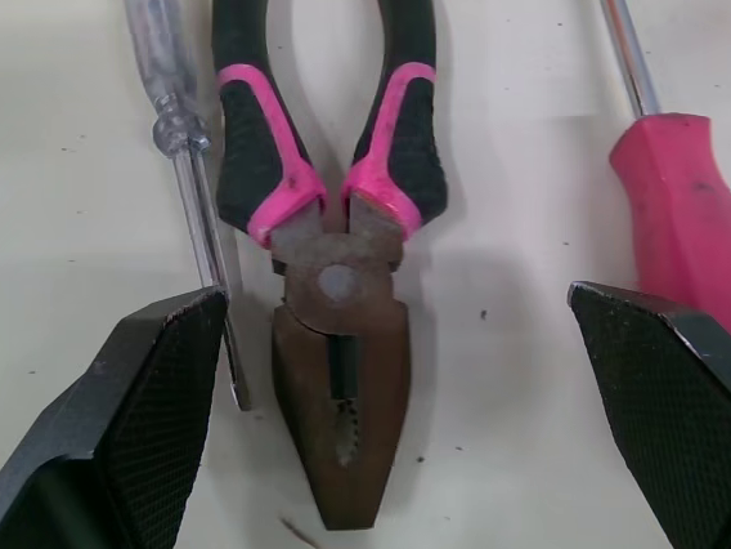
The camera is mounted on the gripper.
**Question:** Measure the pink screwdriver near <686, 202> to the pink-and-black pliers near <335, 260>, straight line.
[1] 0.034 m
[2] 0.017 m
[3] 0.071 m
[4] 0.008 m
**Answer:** 3

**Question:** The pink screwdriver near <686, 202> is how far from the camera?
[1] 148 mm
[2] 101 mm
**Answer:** 2

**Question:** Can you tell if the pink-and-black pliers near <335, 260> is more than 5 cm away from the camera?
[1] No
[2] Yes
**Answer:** 2

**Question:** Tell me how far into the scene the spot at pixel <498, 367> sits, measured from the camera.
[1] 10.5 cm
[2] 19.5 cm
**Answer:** 1

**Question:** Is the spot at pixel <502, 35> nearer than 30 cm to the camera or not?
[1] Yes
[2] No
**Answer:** 1

